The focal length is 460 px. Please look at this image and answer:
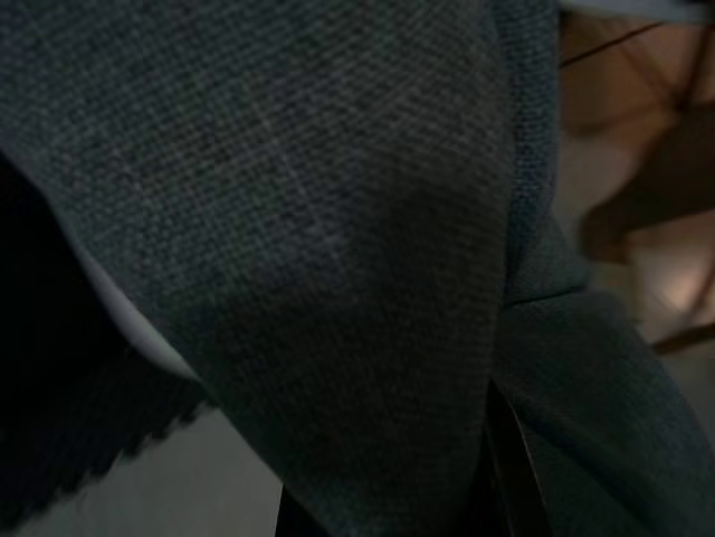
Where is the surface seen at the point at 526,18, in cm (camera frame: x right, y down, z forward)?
(2.3, -3.5, 6.4)

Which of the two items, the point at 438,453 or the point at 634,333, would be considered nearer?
the point at 438,453

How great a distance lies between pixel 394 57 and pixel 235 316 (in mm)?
35

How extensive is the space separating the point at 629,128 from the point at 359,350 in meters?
0.971

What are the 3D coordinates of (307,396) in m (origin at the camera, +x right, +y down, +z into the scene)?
(-0.006, 0.015, 0.054)

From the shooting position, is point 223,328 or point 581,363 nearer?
point 223,328

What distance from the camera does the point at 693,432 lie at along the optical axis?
0.358ft

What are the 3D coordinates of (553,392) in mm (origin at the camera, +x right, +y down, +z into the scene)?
(43, 28, 101)

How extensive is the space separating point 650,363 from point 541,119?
0.084 metres

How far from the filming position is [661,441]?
10.3cm

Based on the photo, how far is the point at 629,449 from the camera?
100 millimetres

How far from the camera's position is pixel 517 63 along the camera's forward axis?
64 mm

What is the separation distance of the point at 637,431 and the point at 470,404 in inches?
2.63

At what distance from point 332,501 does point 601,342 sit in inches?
3.40

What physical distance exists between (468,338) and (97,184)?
48mm

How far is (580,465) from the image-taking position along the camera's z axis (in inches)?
3.69

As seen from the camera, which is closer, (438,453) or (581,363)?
(438,453)

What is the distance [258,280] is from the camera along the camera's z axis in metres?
0.052

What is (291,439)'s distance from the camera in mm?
55

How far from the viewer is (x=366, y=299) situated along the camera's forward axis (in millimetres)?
52

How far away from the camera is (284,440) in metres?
0.055
